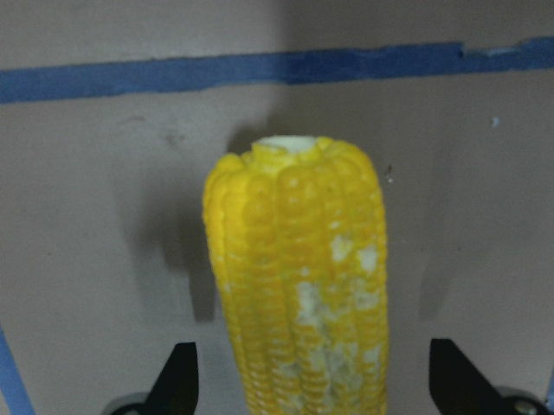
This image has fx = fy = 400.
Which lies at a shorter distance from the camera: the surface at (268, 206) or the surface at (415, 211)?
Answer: surface at (268, 206)
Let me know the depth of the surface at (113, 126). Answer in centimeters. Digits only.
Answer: 12.5
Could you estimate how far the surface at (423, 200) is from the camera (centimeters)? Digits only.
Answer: 14.2
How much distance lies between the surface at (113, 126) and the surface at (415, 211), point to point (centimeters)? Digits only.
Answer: 10.6
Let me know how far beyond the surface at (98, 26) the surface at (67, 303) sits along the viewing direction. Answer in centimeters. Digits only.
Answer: 3.4
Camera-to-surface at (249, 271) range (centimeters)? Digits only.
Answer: 10.3
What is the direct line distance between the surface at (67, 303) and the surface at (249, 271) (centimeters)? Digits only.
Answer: 8.6
